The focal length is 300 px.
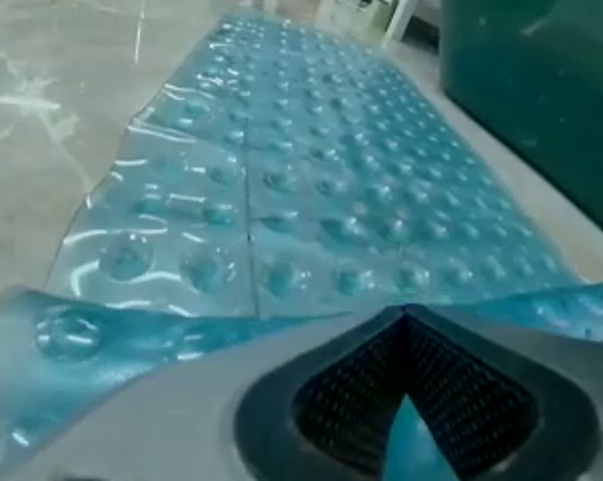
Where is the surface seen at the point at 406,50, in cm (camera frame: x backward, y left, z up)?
(-82.1, -32.4, 62.7)

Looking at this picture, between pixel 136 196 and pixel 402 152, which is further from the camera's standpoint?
pixel 402 152

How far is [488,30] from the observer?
0.39 metres

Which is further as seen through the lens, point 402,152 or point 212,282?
point 402,152

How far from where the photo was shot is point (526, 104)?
1.240ft

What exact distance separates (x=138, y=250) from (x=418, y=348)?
14.9 cm

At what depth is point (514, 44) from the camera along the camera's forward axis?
1.154ft

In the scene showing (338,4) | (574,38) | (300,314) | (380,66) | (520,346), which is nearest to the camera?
(520,346)

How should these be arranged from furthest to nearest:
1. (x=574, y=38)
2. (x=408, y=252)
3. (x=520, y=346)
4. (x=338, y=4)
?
(x=338, y=4) → (x=574, y=38) → (x=408, y=252) → (x=520, y=346)

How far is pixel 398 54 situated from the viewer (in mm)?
726

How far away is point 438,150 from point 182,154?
0.29 meters

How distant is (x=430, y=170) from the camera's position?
30.3cm

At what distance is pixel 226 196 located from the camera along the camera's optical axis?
212 millimetres

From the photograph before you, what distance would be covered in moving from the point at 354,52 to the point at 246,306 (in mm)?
609

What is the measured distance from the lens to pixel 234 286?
17.1 centimetres

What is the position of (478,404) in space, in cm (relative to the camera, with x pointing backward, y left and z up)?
(-7.1, -4.4, -4.8)

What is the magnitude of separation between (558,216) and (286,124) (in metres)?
0.38

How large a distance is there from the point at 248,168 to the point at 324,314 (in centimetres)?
12.7

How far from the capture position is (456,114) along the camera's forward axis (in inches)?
19.11

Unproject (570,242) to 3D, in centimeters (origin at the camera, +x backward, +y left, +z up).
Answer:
(-27.9, -32.0, -2.2)

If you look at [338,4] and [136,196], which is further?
[338,4]

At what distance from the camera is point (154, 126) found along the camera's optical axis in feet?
0.79

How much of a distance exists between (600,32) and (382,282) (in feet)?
1.53
